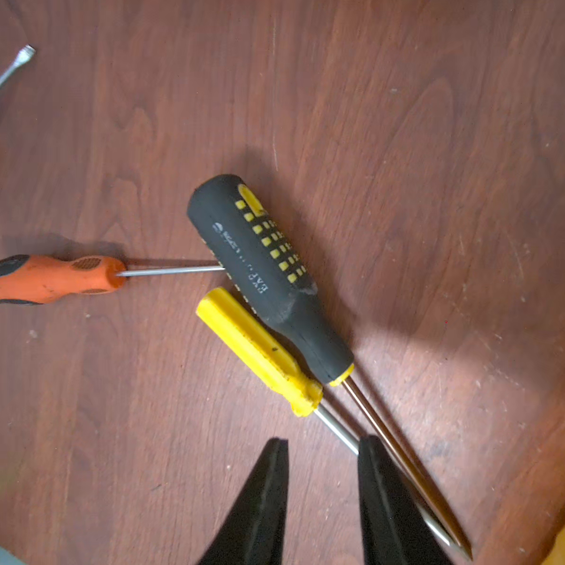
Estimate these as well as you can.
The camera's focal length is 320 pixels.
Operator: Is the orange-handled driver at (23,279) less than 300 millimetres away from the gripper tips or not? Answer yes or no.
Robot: Yes
